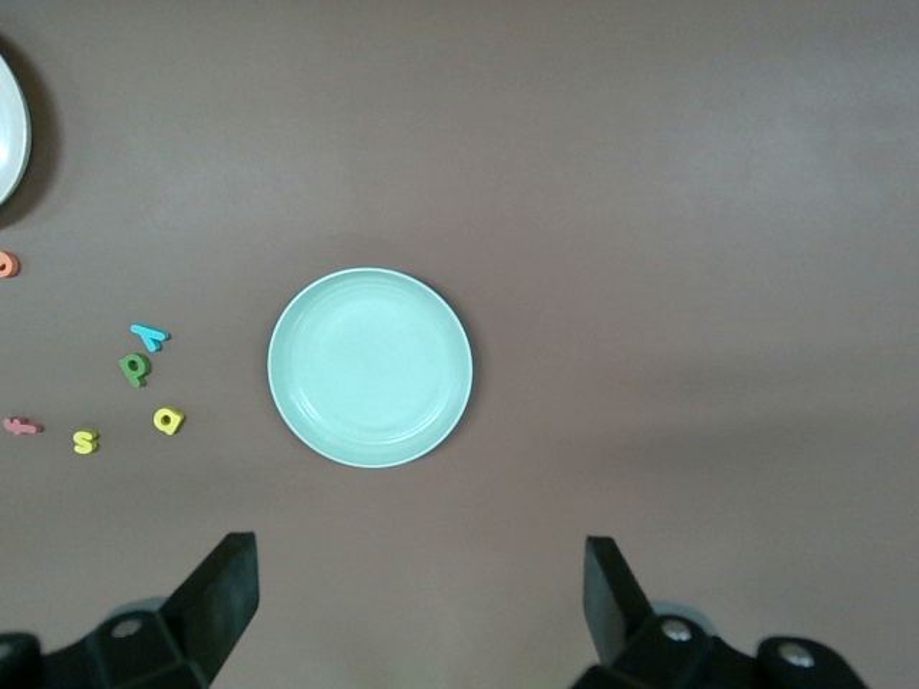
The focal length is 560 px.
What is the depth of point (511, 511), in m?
0.589
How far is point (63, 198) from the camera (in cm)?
54.2
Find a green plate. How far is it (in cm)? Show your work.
Location: (368, 368)
Opposite edges: (267, 367), (473, 367)
Span in pixels = 473 − 267 = 206 px
Real span ≈ 20.0 cm
Distance = focal length × real span ÷ span in pixels = 560 × 20.0 ÷ 206 = 54.4 cm
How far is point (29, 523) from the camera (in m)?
0.601
